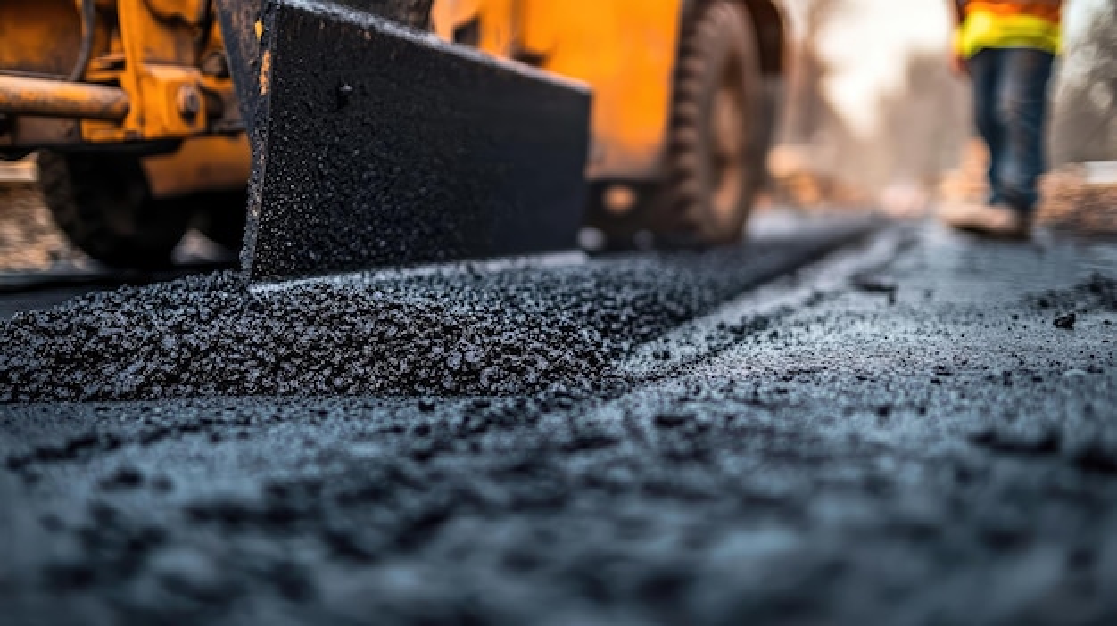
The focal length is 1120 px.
I want to know how far the rubber tire at (x=111, y=209) is from the camera. [centimeters] Just the number. 416
I need to know: is the spot at pixel (x=414, y=218) over 200 centimetres from the camera? yes
Depth reading at the spot at pixel (x=157, y=65) in centimeters? Just the number. 322
